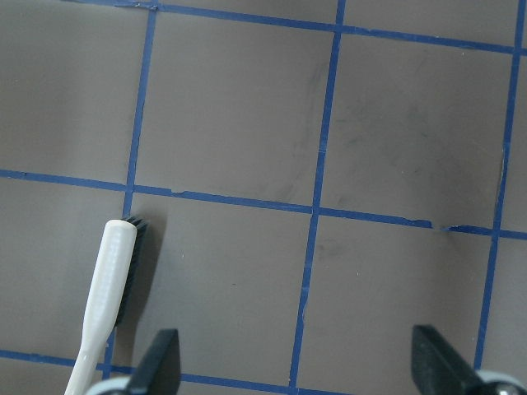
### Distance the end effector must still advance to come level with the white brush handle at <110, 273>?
27.9 cm.

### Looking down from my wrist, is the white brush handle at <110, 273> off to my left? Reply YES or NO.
YES.

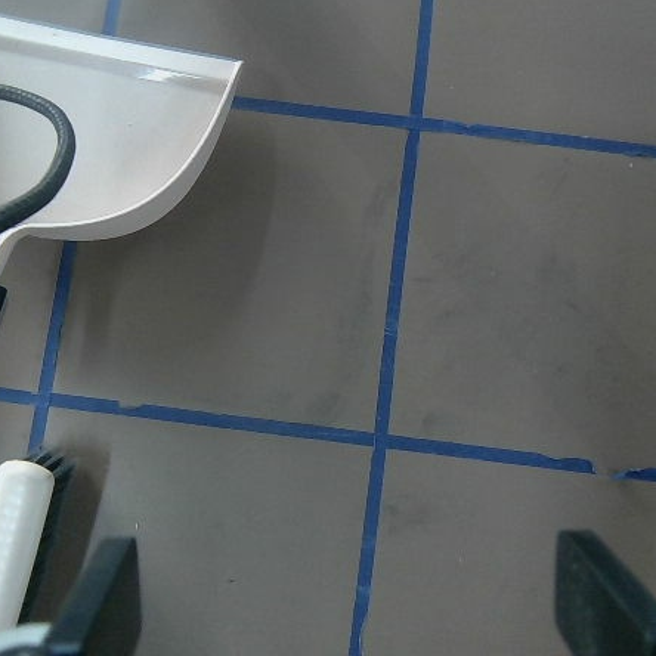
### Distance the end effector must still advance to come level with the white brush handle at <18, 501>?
26.5 cm.

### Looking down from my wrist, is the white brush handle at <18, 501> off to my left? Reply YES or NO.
YES.

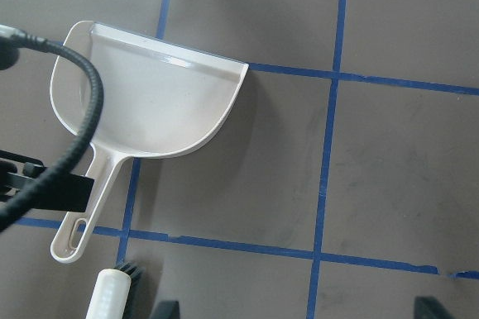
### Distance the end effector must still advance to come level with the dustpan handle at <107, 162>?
30.3 cm.

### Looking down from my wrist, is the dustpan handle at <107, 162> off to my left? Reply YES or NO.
YES.

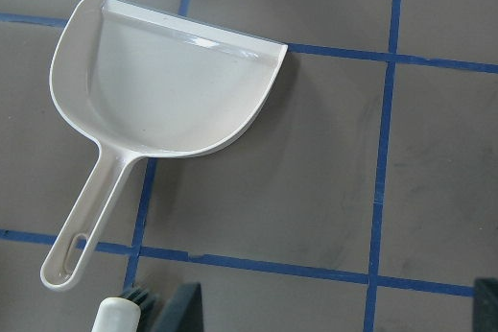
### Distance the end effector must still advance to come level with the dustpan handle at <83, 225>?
25.1 cm.

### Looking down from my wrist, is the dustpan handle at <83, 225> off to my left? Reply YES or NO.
YES.

